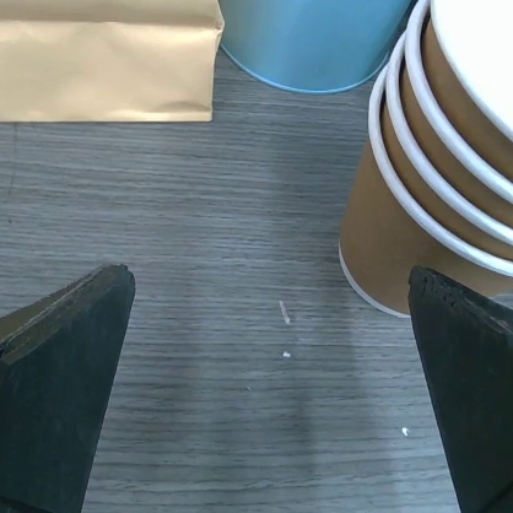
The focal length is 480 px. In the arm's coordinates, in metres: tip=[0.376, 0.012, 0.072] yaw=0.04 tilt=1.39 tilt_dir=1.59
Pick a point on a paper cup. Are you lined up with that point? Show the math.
Paper cup: pixel (485, 187)
Where the gripper would land, going straight down: (255, 333)
Gap right in the picture ~ 0.044 m
Gap up in the picture ~ 0.002 m
Picture right, in the arm's axes = (cos(yaw), sin(yaw)) = (cos(0.04), sin(0.04)) = (0.999, 0.040)
Picture up, in the arm's axes = (-sin(yaw), cos(yaw)) = (-0.040, 0.999)
Move = gap right * picture right + gap up * picture up = 0.044 * (0.999, 0.040) + 0.002 * (-0.040, 0.999) = (0.044, 0.004) m
Goal = tip + move = (0.376, 0.012) + (0.044, 0.004) = (0.420, 0.016) m
Length of the move = sqrt(0.044**2 + 0.004**2) = 0.044 m
Lined up (within 0.02 m)? 0.044 >= 0.02, so no
